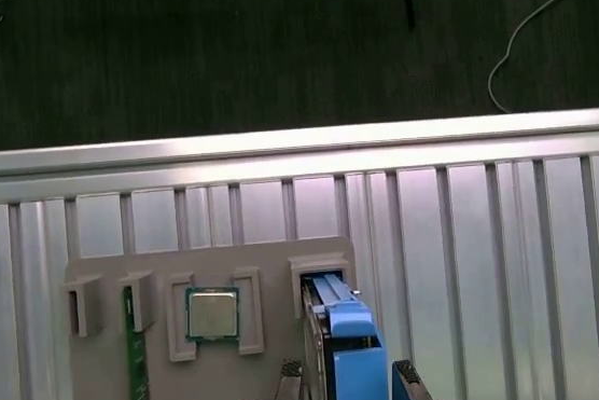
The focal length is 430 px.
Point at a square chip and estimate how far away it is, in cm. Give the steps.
Location: (210, 305)
Edges: (211, 288), (211, 340)
Apparent size = 340 - 288 = 52 px
True size ~ 3.6 cm
Depth = focal length * true size / apparent size = 430 * 3.6 / 52 = 29.8 cm
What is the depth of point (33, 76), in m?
1.107
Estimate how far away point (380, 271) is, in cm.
32.4
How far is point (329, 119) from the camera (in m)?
1.164
